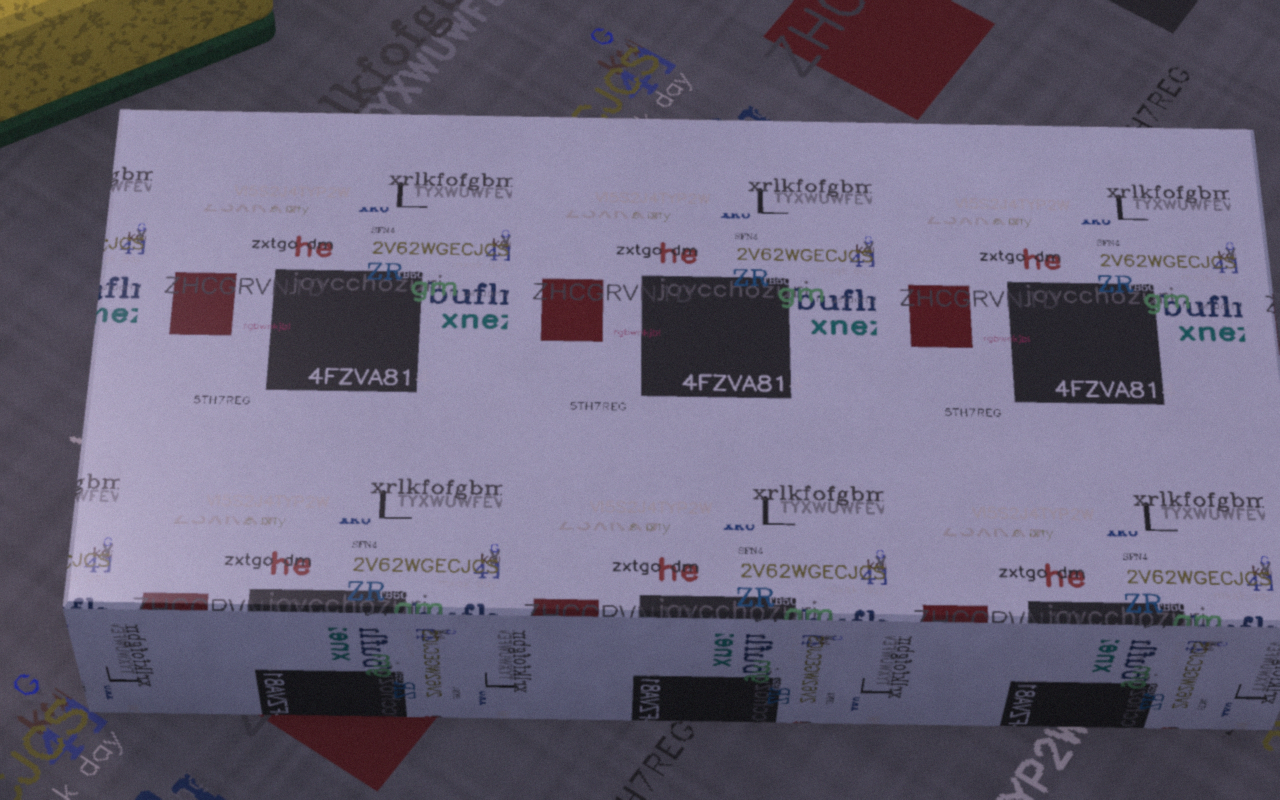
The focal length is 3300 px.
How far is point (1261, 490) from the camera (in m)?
0.51
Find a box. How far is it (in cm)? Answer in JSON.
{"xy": [681, 423], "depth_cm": 51.0}
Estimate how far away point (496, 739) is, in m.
0.52
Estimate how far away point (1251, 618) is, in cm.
49.3
